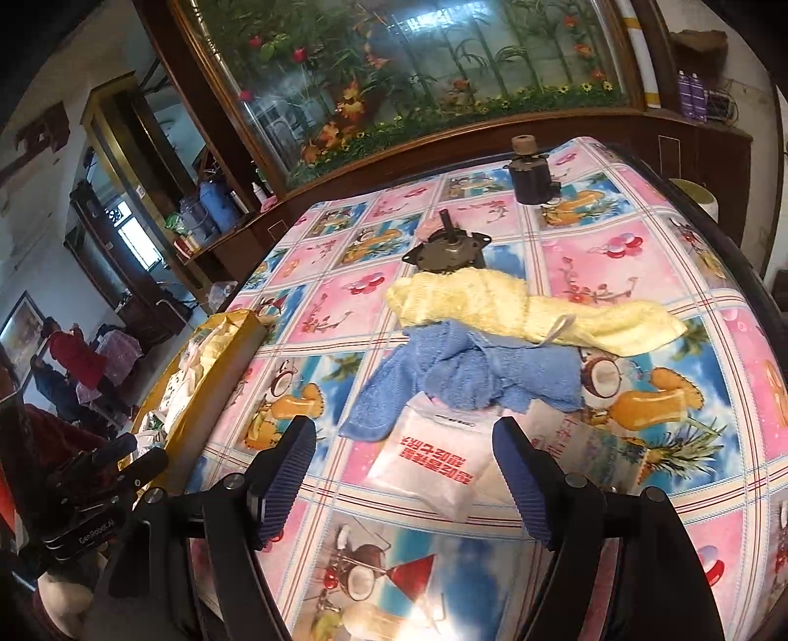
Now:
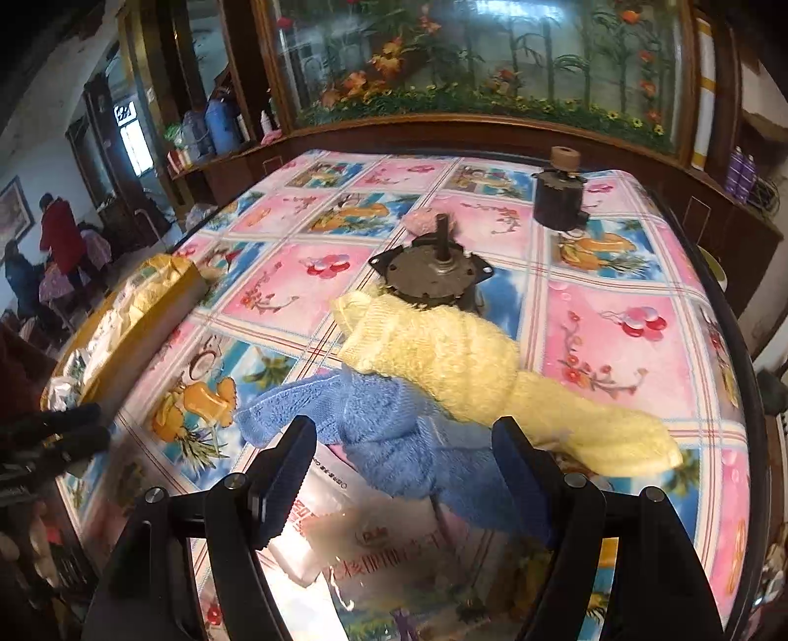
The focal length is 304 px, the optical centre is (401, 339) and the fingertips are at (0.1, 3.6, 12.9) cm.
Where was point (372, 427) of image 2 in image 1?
[439, 349]
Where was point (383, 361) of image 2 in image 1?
[433, 310]
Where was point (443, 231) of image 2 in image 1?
[448, 223]
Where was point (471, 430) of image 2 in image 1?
[509, 339]
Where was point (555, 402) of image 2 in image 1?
[565, 310]
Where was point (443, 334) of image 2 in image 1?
[468, 282]
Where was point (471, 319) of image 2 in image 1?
[485, 270]
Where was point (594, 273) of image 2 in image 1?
[575, 225]
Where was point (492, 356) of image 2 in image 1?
[506, 288]
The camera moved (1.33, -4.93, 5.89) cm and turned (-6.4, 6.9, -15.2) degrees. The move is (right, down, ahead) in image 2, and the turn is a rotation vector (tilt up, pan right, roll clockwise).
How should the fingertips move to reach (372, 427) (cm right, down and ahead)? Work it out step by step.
In image 1: (439, 349)
Lens distortion: small
With the camera's turn undone = (439, 349) rotated by (6.4, -6.9, 15.2) degrees = (403, 320)
Shift in y = 320 − 427 = -107 px
Pixels from centre = 320 − 339 = -19 px
Depth = (focal length × move down − pixels from centre × move ahead) ÷ shift = (304 × (-4.93) − (-19) × 5.89) ÷ (-107) = (-1498.72 − (-111.91)) ÷ (-107) = -1386.81 ÷ (-107) = 13.0 cm
Right of the camera = (x − centre x) × depth ÷ focal length = (372 − 401) × 13.0 ÷ 304 = -1.2 cm
Down from the camera = (y − centre y) × depth ÷ focal length = (427 − 339) × 13.0 ÷ 304 = 3.8 cm
Offset = (right, down, depth) − fingertips = (-1.2, 3.8, 13.0) − (0.1, 3.6, 12.9) = (-1.3, 0.2, 0.1) cm
Is that point where the fingertips would close? yes
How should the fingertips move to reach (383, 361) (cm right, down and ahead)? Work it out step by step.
In image 1: (433, 310)
Lens distortion: small
With the camera's turn undone = (433, 310) rotated by (6.4, -6.9, 15.2) degrees = (408, 281)
Shift in y = 281 − 361 = -80 px
Pixels from centre = 281 − 339 = -58 px
Depth = (focal length × move down − pixels from centre × move ahead) ÷ shift = (304 × (-4.93) − (-58) × 5.89) ÷ (-80) = (-1498.72 − (-341.62)) ÷ (-80) = -1157.1 ÷ (-80) = 14.5 cm
Right of the camera = (x − centre x) × depth ÷ focal length = (383 − 401) × 14.5 ÷ 304 = -0.9 cm
Down from the camera = (y − centre y) × depth ÷ focal length = (361 − 339) × 14.5 ÷ 304 = 1.0 cm
Offset = (right, down, depth) − fingertips = (-0.9, 1.0, 14.5) − (0.1, 3.6, 12.9) = (-1.0, -2.6, 1.6) cm
Is that point where the fingertips would close? no
